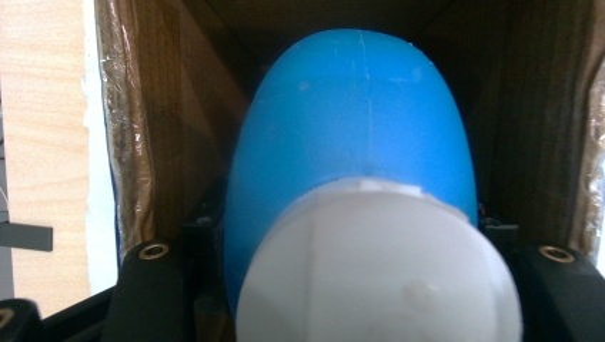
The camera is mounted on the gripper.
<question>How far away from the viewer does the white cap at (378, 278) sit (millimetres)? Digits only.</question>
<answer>52</answer>
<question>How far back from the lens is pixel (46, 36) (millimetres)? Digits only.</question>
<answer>244</answer>
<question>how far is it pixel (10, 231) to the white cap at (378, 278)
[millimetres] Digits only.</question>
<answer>338</answer>
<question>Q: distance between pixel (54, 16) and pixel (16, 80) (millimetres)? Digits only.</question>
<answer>62</answer>
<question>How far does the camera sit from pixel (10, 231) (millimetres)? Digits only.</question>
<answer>262</answer>
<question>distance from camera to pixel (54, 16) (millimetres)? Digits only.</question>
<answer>241</answer>
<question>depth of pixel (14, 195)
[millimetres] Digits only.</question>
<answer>260</answer>
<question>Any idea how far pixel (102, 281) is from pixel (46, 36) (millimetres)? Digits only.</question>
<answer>201</answer>
